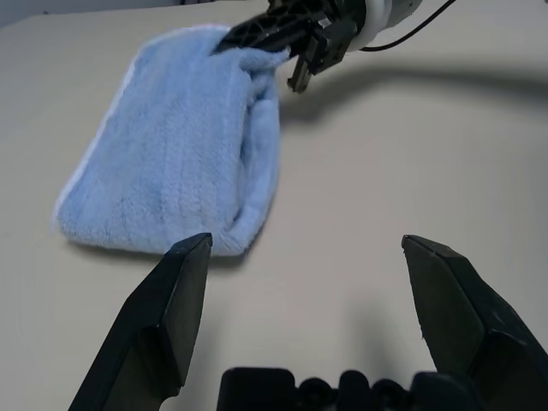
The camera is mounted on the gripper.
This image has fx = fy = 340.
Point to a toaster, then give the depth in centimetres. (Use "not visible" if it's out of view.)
not visible

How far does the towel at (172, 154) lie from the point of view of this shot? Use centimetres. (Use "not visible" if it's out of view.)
around 20.9 centimetres

